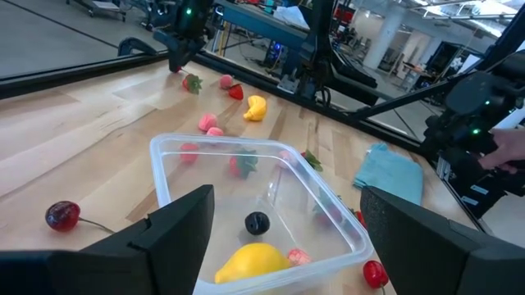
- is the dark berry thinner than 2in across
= Yes
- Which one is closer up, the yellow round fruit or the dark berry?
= yellow round fruit
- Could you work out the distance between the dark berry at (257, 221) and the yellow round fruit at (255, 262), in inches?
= 3
